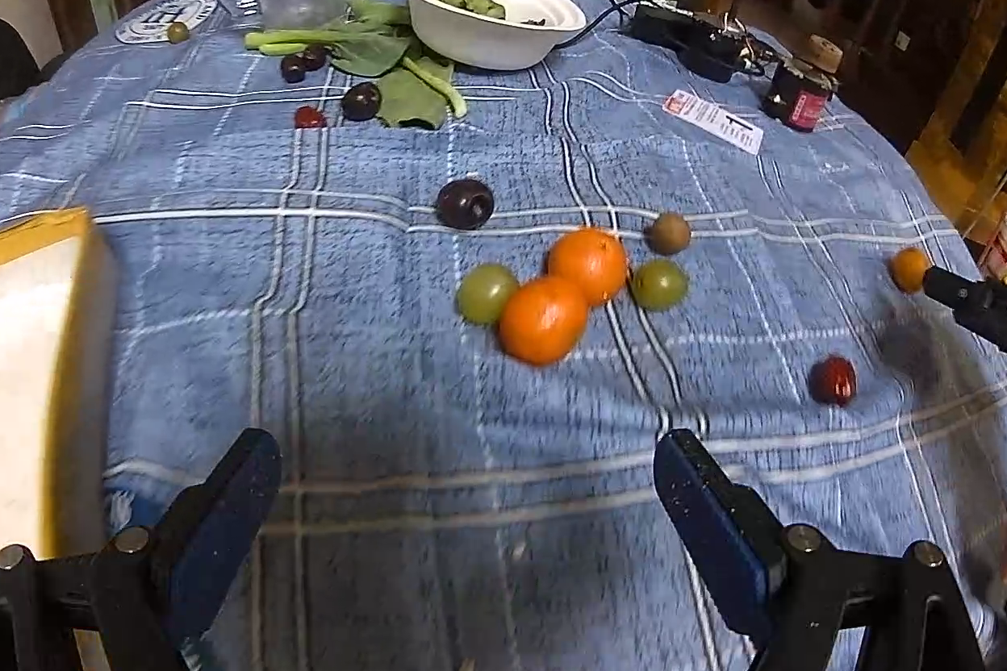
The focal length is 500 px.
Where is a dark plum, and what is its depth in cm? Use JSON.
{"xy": [465, 203], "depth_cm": 23.2}
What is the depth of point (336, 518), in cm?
15.2
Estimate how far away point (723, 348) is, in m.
0.209
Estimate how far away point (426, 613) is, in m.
0.135
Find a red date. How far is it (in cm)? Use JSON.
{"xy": [832, 381], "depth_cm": 18.4}
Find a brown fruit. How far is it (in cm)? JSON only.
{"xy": [669, 233], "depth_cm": 23.8}
